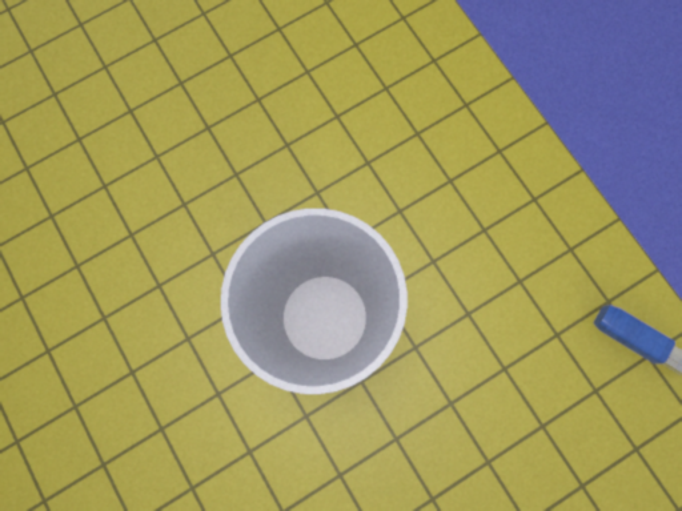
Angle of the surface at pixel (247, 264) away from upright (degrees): 7
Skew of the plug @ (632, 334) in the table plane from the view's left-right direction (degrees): 33
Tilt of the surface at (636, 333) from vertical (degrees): 88
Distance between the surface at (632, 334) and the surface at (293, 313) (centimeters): 20
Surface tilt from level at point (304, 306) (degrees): 0
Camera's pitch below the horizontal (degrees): 78
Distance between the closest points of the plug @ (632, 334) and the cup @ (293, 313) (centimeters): 13
